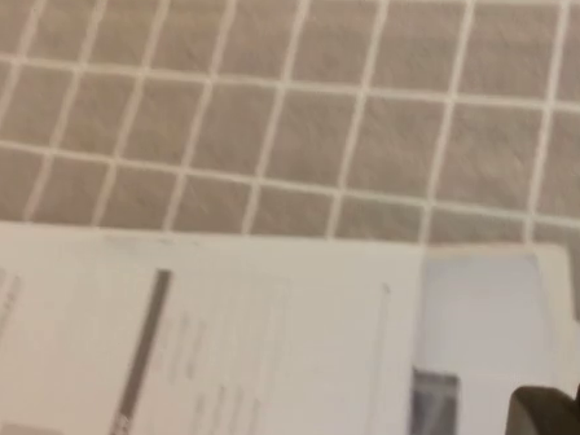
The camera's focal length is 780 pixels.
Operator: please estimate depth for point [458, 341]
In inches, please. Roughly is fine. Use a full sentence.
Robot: The depth of point [458, 341] is 12 in.
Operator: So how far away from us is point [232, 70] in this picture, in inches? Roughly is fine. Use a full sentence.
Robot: Looking through the camera, point [232, 70] is about 16 in away.
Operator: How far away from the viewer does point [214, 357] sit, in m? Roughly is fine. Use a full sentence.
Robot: Point [214, 357] lies at roughly 0.33 m from the camera.
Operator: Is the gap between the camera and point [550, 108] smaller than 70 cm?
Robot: Yes.
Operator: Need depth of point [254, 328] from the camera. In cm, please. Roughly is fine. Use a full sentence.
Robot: The distance from the camera to point [254, 328] is 33 cm.
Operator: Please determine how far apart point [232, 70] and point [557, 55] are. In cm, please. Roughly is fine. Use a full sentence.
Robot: Measured point to point, point [232, 70] and point [557, 55] are 16 cm apart.
